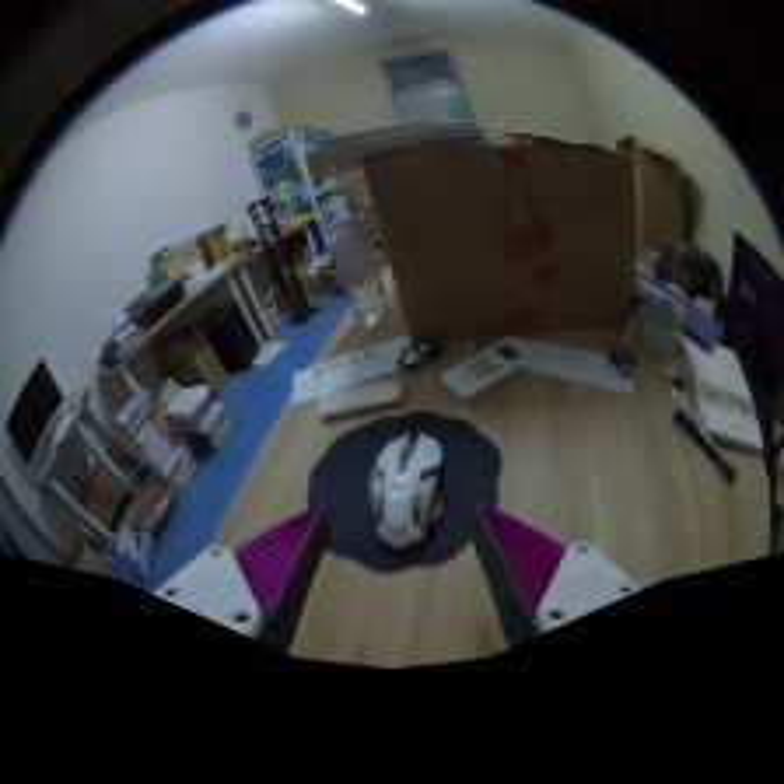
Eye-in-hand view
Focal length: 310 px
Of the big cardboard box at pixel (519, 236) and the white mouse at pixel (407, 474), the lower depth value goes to the white mouse.
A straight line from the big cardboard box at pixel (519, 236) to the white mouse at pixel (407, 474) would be 34.4 cm long.
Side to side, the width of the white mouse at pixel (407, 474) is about 6.2 cm.
